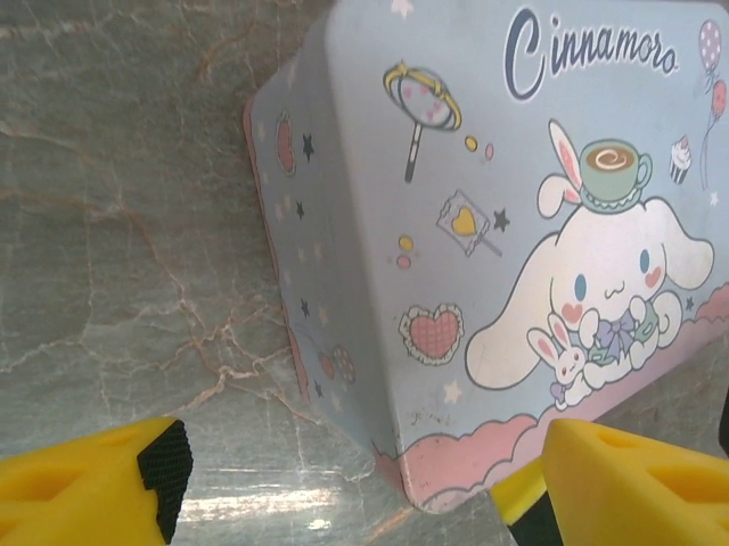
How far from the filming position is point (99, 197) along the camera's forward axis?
137 mm

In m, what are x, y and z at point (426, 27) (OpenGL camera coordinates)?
(0.015, 0.055, -0.100)

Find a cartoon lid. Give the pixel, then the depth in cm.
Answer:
[478,228], 11.3 cm

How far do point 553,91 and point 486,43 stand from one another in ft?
0.085

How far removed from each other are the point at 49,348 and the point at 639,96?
0.652 ft

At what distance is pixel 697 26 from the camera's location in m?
0.154

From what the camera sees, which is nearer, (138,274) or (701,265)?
(138,274)

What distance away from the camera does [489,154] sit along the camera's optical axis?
0.112 metres

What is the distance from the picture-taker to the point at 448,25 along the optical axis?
102mm

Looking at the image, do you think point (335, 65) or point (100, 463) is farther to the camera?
point (335, 65)

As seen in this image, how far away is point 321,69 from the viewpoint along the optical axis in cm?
9.4

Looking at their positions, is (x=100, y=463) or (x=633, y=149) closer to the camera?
(x=100, y=463)

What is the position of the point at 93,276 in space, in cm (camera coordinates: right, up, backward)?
(-8.2, -0.1, -13.8)

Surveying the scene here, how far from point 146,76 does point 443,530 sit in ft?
0.757

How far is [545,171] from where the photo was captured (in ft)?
0.403

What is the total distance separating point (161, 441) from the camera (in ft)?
0.267

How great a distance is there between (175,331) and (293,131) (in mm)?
79

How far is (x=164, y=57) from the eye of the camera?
14.2 cm
